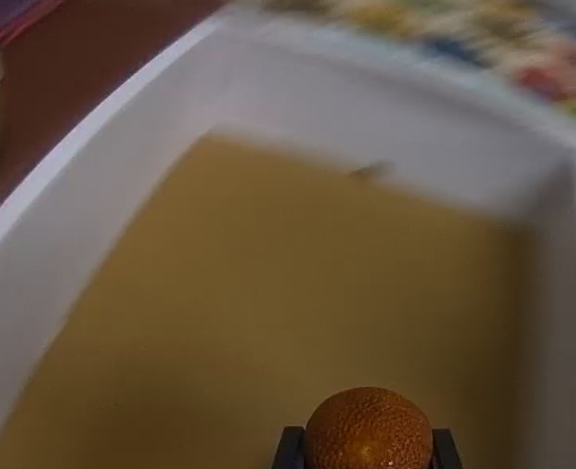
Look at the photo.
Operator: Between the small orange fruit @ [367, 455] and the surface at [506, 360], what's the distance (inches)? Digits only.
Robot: 9.3
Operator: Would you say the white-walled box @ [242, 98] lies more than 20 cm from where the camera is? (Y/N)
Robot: Y.
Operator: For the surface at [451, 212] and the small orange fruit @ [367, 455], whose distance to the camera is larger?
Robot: surface at [451, 212]
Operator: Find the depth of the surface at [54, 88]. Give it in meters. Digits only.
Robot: 0.590
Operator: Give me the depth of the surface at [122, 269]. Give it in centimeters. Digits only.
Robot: 31.4
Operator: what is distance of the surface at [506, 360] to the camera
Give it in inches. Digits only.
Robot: 11.6
